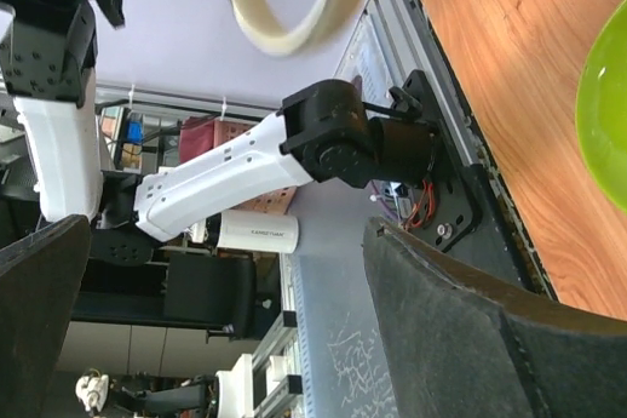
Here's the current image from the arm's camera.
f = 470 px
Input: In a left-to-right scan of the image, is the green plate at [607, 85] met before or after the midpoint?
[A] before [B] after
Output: [B]
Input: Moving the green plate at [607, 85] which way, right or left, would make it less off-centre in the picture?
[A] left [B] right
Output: [A]
